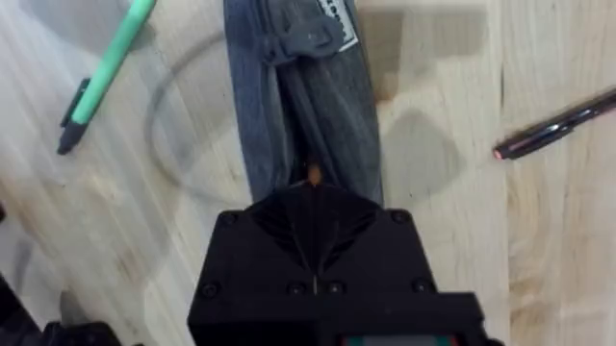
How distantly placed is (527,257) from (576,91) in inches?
5.71

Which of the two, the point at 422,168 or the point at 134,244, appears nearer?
the point at 422,168

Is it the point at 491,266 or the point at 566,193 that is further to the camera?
the point at 491,266

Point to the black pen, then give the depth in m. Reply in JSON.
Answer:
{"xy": [557, 125], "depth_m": 0.256}

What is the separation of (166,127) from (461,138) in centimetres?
22.3

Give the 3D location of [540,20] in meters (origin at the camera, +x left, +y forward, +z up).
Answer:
(-0.153, 0.235, 0.099)

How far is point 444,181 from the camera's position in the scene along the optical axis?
0.28 meters

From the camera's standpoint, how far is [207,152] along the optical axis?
0.896ft

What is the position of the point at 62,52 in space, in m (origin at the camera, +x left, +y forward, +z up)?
(0.174, 0.245, 0.081)

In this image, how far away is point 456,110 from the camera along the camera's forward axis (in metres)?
0.26

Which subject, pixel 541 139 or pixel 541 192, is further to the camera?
pixel 541 192

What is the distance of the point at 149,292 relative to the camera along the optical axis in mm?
328

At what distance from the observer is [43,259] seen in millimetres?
314

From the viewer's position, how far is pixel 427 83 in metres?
0.25

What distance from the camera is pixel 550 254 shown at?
12.11 inches

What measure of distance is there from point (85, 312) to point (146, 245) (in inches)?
4.24

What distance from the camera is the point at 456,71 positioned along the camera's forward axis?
24.8 cm

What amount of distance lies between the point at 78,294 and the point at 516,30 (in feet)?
1.40
